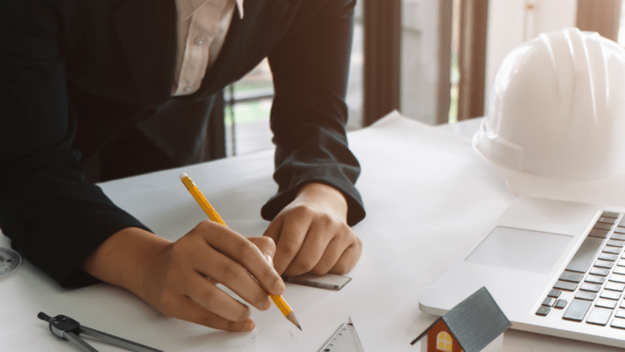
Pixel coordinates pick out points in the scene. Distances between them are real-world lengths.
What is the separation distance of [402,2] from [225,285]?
186 cm

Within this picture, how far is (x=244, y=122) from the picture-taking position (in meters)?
2.69

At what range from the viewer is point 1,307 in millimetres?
704

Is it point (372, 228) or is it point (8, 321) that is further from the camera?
point (372, 228)

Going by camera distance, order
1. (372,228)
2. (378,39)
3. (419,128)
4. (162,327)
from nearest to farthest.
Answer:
1. (162,327)
2. (372,228)
3. (419,128)
4. (378,39)

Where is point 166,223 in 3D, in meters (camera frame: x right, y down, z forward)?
(-0.18, 0.06, 0.90)

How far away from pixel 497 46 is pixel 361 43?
0.64 metres

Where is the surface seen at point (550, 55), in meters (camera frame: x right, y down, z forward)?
(0.34, -0.17, 0.99)

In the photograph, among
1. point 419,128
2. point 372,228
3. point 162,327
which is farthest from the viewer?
point 419,128

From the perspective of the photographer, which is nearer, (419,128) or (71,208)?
(71,208)

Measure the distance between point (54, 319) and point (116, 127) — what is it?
438mm

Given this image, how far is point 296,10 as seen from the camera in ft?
3.24

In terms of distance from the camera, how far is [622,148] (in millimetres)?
980

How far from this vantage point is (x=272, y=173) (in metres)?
1.09

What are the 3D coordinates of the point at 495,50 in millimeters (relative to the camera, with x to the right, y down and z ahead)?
(719, -493, 2750)

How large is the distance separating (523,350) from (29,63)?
575 millimetres

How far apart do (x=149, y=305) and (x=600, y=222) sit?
0.53m

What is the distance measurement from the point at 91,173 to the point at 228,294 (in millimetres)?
717

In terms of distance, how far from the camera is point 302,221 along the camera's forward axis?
764 millimetres

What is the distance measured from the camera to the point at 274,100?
3.54 feet

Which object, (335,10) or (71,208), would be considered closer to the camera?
(71,208)

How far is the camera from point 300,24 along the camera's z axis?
102 cm

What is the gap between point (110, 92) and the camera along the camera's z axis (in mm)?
943
